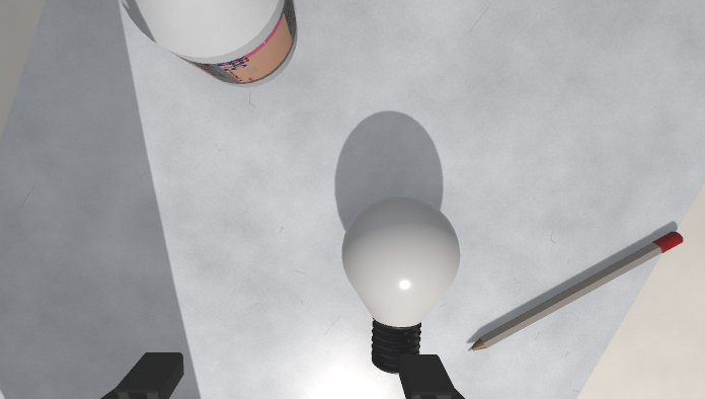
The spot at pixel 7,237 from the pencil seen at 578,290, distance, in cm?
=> It's about 33.2cm.
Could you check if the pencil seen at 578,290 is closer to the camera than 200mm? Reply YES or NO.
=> NO
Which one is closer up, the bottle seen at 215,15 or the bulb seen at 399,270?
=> It's the bottle.
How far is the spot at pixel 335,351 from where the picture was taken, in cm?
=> Depth: 24.9cm.
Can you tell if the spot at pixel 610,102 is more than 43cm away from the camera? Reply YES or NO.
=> NO
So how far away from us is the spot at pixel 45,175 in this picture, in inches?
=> 8.7in.
